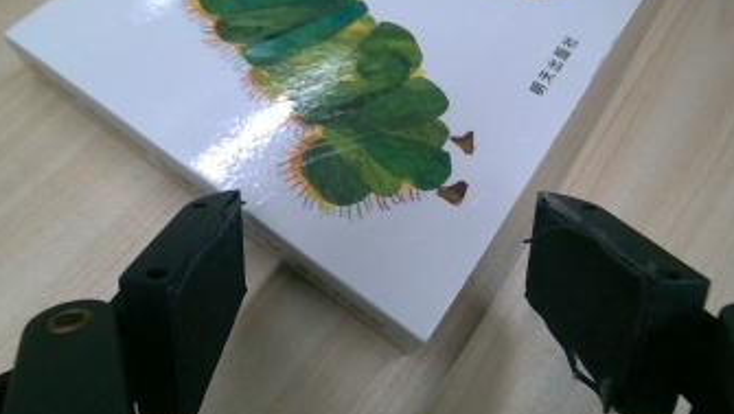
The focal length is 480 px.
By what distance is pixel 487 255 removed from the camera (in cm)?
12.2

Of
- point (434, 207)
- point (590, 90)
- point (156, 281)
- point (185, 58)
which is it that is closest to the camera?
point (156, 281)

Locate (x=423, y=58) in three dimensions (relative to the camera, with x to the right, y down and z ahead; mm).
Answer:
(14, -37, 117)

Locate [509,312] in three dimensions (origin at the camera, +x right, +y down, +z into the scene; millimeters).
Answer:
(34, 25, 117)

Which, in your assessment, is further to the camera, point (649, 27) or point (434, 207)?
point (649, 27)

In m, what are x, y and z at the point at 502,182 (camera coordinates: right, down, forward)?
(0.029, -0.005, 0.104)

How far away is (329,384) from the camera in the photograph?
10.6 centimetres

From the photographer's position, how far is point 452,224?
0.098 meters

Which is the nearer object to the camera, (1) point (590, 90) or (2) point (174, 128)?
(2) point (174, 128)

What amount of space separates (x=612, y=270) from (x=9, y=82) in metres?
0.157

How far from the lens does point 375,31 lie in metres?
0.129

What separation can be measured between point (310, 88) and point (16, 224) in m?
0.080

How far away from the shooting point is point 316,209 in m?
0.106

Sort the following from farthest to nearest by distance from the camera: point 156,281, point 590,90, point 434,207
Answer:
point 590,90 > point 434,207 > point 156,281

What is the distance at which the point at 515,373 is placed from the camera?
111mm

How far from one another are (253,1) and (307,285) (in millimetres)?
79

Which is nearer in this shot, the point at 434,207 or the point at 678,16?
the point at 434,207

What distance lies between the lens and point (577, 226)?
0.274 feet

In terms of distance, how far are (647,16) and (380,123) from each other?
0.388 ft

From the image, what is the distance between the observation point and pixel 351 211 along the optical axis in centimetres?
10.7

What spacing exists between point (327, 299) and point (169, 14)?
0.087 meters

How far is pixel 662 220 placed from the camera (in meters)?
0.132

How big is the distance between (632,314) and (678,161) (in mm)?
95
